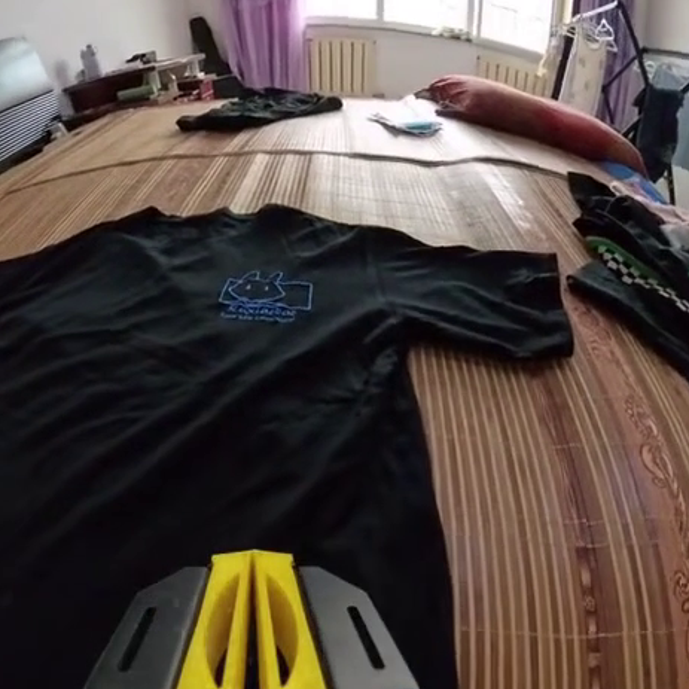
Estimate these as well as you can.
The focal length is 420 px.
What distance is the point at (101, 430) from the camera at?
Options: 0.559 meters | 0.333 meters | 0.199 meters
0.333 meters
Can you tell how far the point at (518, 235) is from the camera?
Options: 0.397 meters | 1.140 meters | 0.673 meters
0.673 meters
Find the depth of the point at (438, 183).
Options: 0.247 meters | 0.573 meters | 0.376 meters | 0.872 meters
0.872 meters
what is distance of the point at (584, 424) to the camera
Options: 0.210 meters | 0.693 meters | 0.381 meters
0.381 meters
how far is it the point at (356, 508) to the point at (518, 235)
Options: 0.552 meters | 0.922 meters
0.552 meters
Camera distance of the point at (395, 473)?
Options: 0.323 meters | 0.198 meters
0.323 meters
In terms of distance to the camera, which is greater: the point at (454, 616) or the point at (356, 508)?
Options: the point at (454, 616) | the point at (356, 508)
the point at (356, 508)
